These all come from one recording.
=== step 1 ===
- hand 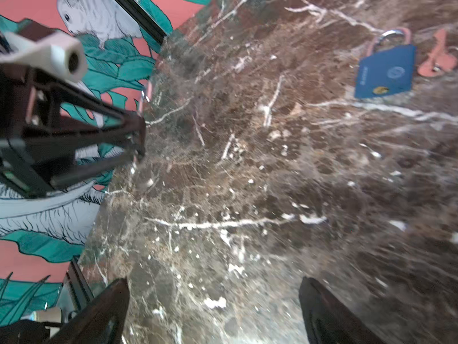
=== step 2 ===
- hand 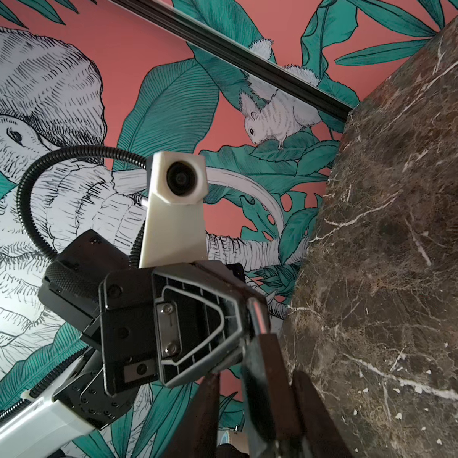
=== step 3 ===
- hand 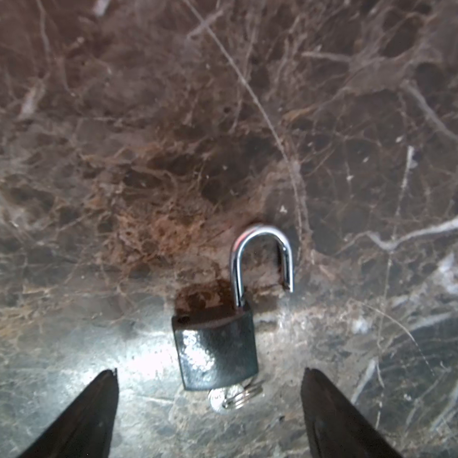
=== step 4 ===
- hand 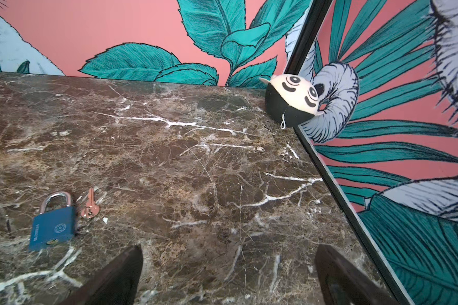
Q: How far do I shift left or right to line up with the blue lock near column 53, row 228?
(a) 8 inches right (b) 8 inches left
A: (b) 8 inches left
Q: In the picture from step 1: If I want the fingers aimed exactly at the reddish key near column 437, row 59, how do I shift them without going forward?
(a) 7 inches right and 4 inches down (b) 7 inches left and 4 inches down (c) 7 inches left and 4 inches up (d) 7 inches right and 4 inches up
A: (d) 7 inches right and 4 inches up
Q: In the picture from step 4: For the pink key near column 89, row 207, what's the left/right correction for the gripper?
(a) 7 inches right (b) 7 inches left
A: (b) 7 inches left
